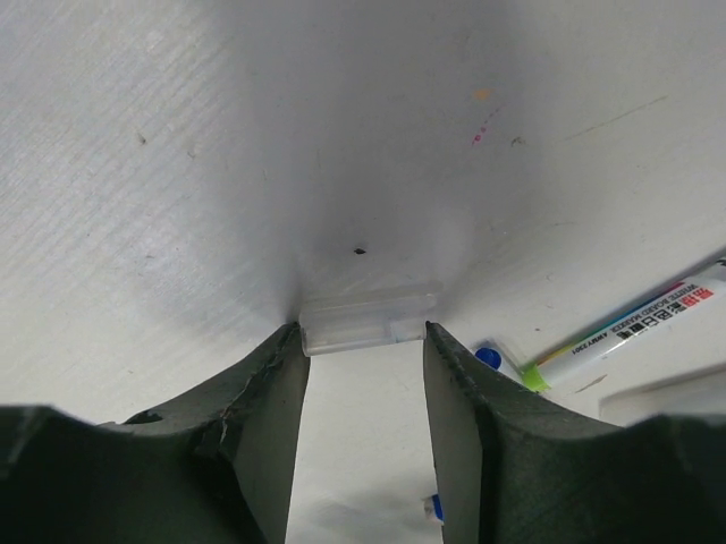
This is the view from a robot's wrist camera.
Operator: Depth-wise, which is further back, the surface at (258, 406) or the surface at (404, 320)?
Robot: surface at (404, 320)
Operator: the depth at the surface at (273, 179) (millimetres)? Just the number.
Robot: 111
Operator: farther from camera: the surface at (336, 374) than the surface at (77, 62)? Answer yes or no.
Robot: yes
